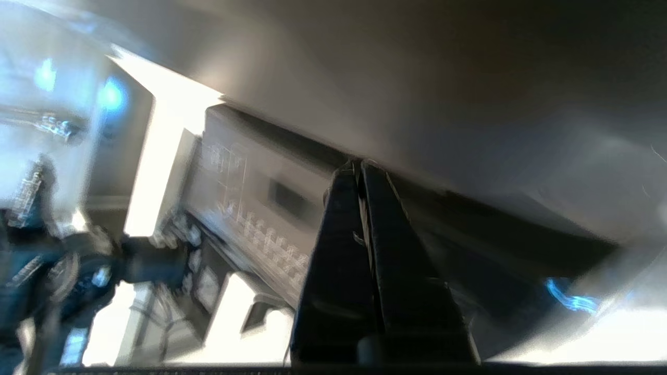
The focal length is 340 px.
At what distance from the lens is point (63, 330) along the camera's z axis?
44.0cm

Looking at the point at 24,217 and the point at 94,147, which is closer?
the point at 24,217

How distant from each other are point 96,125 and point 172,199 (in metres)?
0.491

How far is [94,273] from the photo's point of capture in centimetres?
43.8

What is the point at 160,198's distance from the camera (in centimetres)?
69.6

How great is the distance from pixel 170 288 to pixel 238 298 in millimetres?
173

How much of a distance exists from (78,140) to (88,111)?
0.088 metres

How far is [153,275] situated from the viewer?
50.9cm

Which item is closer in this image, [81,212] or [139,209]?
[139,209]

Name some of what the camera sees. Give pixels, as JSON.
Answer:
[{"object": "button panel", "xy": [250, 208]}]

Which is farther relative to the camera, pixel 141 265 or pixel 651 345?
pixel 141 265

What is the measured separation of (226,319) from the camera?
0.459m

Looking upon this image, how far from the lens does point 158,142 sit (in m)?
0.699

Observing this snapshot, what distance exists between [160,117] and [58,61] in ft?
1.546

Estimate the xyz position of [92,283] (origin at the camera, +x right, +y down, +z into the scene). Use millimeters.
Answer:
(-319, 124, 441)

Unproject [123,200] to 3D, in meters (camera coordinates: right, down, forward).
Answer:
(-0.686, 0.035, 1.091)

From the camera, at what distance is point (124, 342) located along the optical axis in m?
0.768

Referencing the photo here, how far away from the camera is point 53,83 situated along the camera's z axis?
2.938ft
